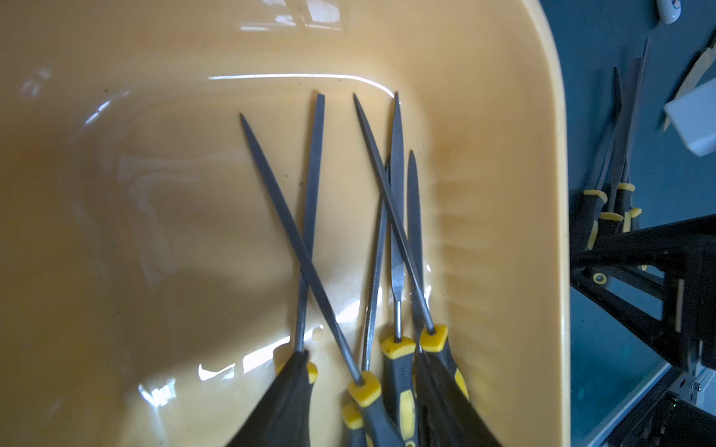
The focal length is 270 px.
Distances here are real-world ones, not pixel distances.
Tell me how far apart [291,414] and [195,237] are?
0.215 ft

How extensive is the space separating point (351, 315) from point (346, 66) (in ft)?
0.34

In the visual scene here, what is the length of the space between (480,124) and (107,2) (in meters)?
0.12

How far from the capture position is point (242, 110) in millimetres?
103

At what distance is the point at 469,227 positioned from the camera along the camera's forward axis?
12.3 cm

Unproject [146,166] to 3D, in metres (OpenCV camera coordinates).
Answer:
(-0.071, -0.018, 0.093)

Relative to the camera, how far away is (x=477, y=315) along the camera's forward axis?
12.9 centimetres

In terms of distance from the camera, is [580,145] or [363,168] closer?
[363,168]

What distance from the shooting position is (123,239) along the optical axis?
9.3 centimetres

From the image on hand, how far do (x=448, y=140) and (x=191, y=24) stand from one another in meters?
0.10

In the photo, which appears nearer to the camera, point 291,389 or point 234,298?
point 291,389

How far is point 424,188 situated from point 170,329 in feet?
0.39

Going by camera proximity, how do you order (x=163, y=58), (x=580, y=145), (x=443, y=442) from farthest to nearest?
(x=580, y=145), (x=163, y=58), (x=443, y=442)

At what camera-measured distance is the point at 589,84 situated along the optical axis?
19.5cm

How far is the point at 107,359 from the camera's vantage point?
95 mm

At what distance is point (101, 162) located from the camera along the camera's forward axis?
3.49 inches

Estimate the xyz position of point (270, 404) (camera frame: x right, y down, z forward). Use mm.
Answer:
(-22, 43, 72)

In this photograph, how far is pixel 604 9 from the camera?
0.638ft

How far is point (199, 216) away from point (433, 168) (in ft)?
0.34

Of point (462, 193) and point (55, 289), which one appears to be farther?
point (462, 193)

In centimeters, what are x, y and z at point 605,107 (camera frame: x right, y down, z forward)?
(19.7, -8.6, 20.6)

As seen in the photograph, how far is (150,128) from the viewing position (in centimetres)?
9.3

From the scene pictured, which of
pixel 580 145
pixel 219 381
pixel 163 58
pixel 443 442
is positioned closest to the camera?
pixel 443 442
